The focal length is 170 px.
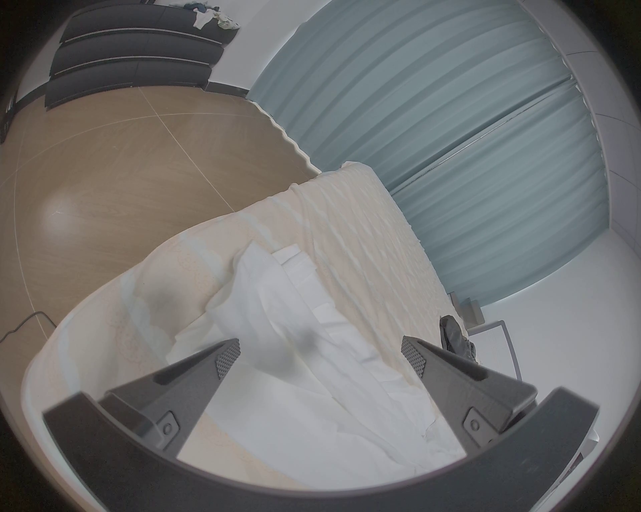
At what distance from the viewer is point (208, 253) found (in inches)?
5.87

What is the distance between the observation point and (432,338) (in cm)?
50.1

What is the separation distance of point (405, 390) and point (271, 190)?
1.026m

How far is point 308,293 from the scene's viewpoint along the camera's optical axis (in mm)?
178

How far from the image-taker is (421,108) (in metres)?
0.917

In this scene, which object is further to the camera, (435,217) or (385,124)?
(435,217)

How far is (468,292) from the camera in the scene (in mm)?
1563

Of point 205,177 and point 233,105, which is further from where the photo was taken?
point 233,105

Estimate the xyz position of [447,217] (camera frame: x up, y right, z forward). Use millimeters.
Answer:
(328, 1091, 1254)

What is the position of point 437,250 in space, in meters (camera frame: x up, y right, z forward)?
(0.047, 1.115, 1.452)

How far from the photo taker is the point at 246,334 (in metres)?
0.132

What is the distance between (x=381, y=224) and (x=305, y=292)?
19.50 inches

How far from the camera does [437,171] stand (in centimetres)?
110.1

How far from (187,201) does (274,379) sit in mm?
704

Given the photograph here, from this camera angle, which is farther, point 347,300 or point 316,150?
point 316,150

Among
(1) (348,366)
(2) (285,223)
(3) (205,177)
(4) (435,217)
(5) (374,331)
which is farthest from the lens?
(4) (435,217)

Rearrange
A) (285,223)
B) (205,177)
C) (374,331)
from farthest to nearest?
(205,177) → (374,331) → (285,223)

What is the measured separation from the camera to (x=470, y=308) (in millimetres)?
1547

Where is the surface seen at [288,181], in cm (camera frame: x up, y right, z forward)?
(50.3, -21.1, 110.5)

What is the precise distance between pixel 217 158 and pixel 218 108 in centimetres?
63.3

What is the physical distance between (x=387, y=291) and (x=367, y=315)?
125 mm

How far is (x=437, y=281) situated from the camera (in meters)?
1.089

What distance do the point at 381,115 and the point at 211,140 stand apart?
3.962 ft
